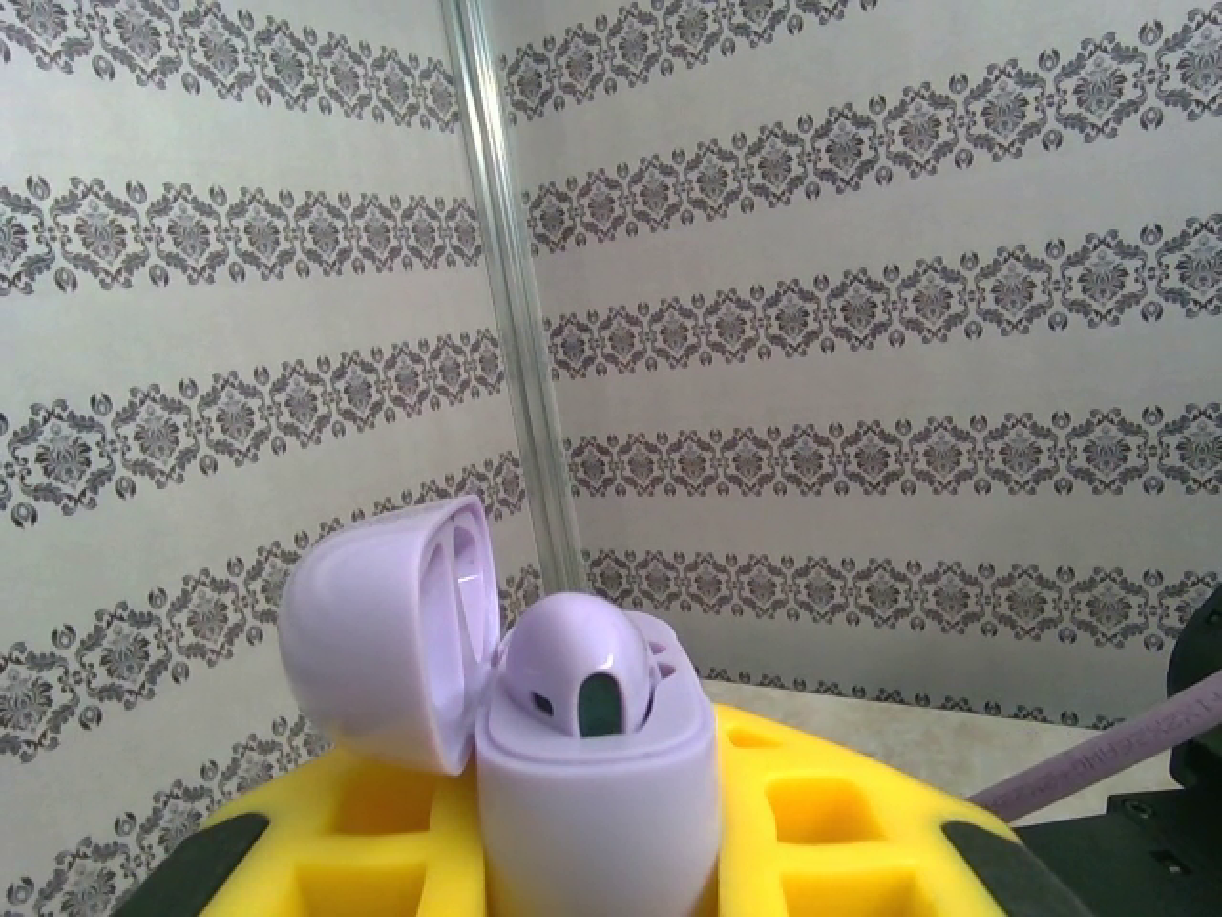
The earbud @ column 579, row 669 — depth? Its depth is about 5.8 cm.
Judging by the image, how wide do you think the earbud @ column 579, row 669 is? About 1.3 cm across.
